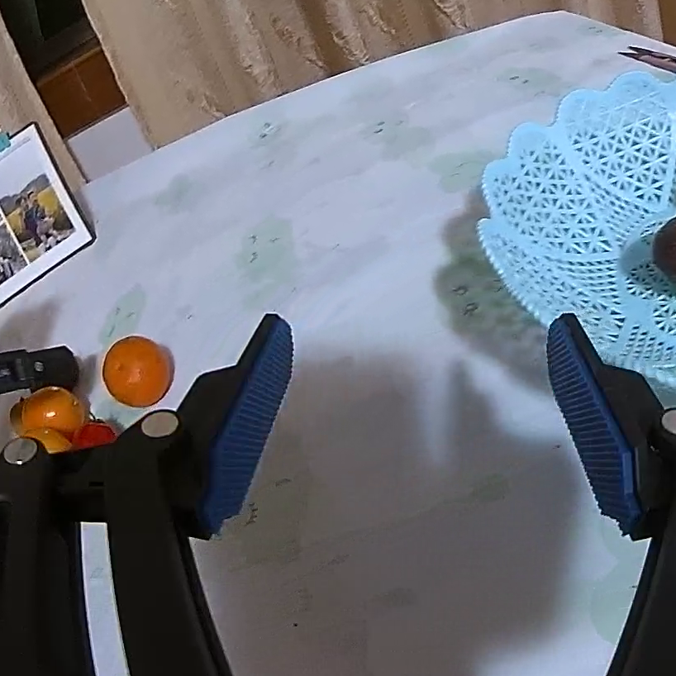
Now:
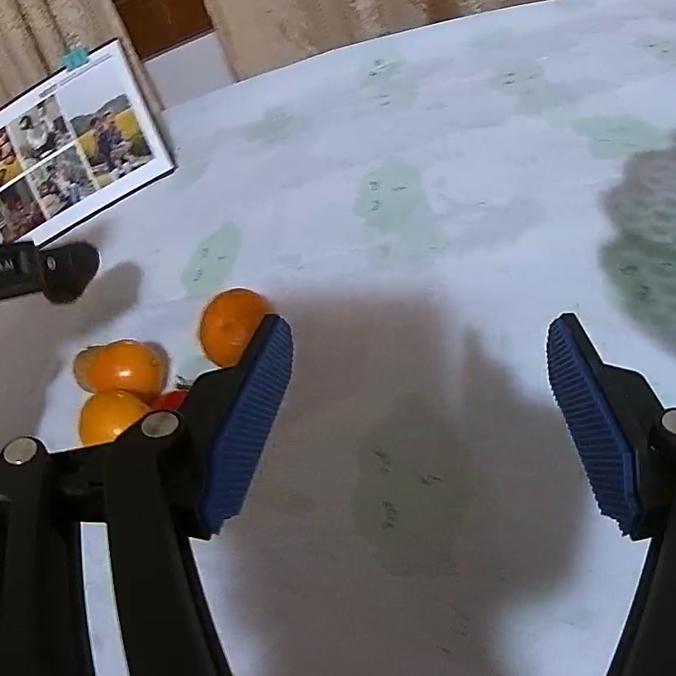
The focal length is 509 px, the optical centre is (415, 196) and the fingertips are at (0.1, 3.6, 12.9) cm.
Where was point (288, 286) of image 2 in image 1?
[179, 332]
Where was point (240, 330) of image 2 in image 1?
[134, 369]
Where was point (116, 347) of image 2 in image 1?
[45, 393]
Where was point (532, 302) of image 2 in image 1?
[372, 328]
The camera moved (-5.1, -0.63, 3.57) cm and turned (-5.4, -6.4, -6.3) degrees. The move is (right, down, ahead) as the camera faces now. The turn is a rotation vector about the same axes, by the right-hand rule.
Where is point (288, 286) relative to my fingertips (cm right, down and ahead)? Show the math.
Same point in image 1: (179, 332)
Lens distortion: too large to triangulate
Estimated depth ≈ 27.1 cm
Right of the camera ≈ -7.0 cm
Down from the camera ≈ 5.0 cm
From the fingertips = (right, down, depth) - fingertips = (-7.0, 5.0, 27.1) - (0.1, 3.6, 12.9) = (-7.1, 1.4, 14.2) cm
Between the fingers? no
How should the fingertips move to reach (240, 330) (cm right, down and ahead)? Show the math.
Same point in image 1: (134, 369)
Lens distortion: too large to triangulate
Estimated depth ≈ 21.4 cm
Right of the camera ≈ -7.9 cm
Down from the camera ≈ 6.0 cm
From the fingertips = (right, down, depth) - fingertips = (-7.9, 6.0, 21.4) - (0.1, 3.6, 12.9) = (-8.0, 2.4, 8.5) cm
Between the fingers? no
